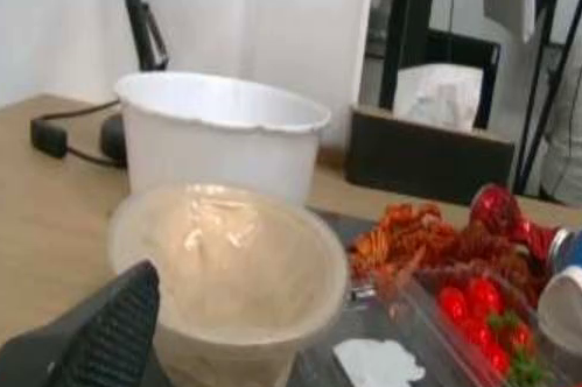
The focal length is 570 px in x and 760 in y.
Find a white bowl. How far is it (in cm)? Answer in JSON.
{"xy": [196, 126], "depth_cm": 49.3}
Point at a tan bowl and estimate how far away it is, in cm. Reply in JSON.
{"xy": [254, 275], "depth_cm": 41.5}
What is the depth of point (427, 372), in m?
0.393
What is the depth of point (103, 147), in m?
0.666
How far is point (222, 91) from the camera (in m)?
0.687
